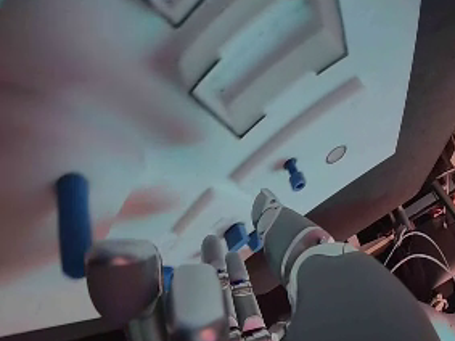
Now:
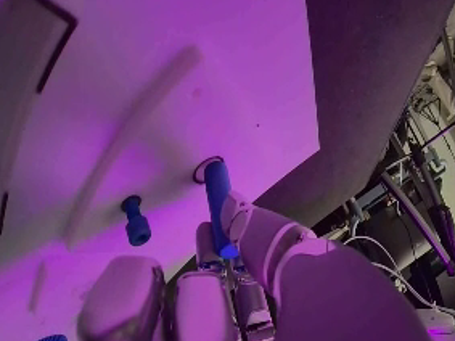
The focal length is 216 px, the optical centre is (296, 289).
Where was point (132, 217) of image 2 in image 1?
[291, 171]
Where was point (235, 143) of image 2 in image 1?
[352, 139]
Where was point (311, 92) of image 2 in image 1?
[399, 111]
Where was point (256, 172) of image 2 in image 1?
[353, 164]
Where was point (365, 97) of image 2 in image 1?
[430, 116]
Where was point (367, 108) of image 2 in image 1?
[430, 124]
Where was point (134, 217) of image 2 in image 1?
[293, 171]
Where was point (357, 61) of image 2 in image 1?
[429, 92]
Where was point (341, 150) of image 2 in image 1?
[407, 156]
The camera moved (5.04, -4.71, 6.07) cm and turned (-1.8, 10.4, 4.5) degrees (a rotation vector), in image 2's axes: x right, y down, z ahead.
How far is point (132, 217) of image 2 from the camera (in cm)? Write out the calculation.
Same point in image 1: (291, 171)
Lens distortion: too large to triangulate
Depth ≈ 9.5 cm
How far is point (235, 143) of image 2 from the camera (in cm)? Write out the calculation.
Same point in image 1: (352, 139)
Lens distortion: too large to triangulate
Depth ≈ 12.7 cm
